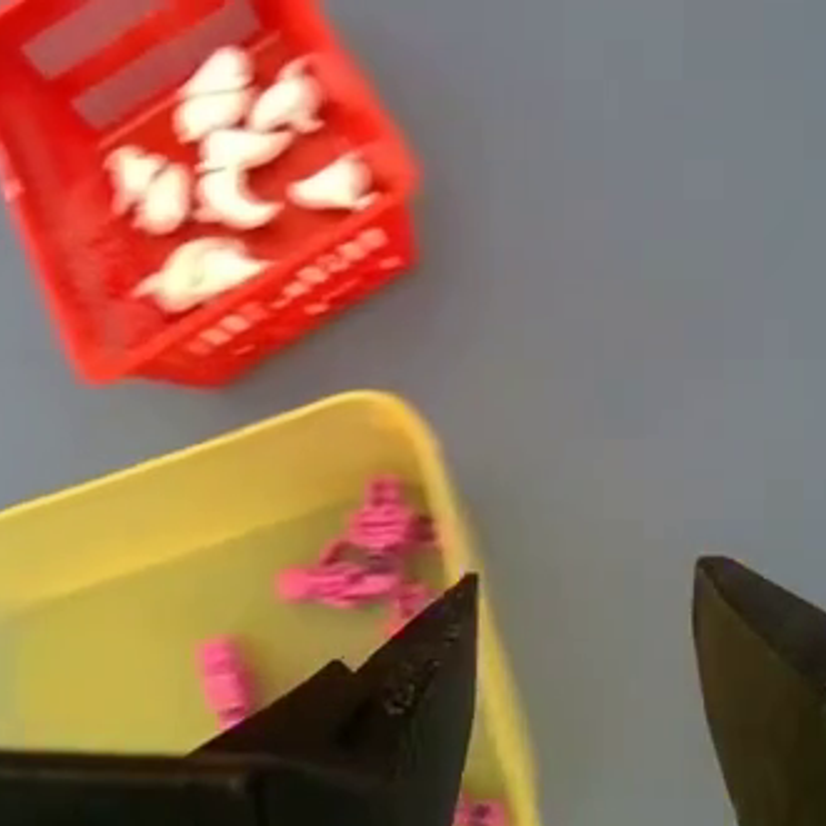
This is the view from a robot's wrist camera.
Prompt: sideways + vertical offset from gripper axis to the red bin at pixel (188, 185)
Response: Go 4.9 inches left and 1.9 inches up.

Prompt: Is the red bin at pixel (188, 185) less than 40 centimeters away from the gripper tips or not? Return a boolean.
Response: true

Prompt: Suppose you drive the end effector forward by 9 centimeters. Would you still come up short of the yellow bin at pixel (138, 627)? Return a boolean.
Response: true

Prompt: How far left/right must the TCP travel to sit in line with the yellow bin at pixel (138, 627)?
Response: Estimate: 5.0 inches left.

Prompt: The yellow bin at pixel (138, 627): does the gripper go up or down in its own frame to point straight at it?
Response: Move the gripper down.

